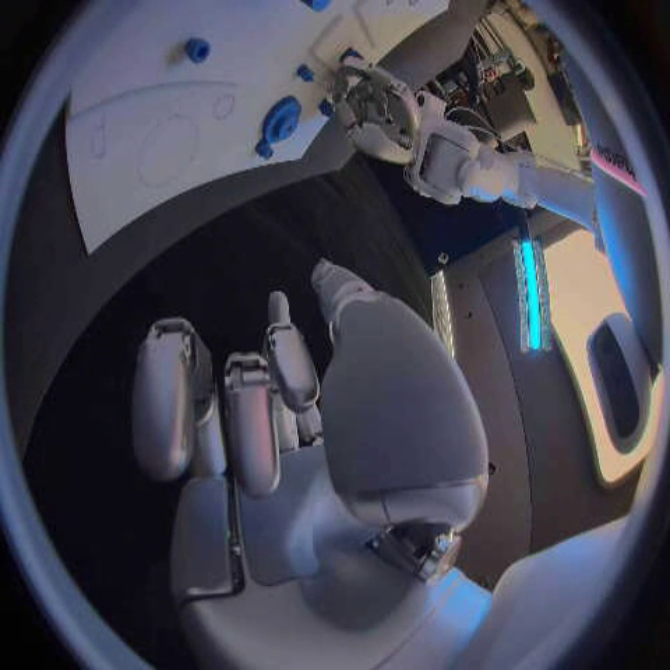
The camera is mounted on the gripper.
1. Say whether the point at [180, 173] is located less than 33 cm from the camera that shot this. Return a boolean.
true
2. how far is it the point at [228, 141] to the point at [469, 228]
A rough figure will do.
About 307 cm, straight-line.
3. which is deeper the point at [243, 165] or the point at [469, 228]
Looks like the point at [469, 228].
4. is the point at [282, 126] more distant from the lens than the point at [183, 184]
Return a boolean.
true
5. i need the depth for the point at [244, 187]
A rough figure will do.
Roughly 29 cm from the viewpoint.
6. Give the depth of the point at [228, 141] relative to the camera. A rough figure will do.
I'd say 16 cm.
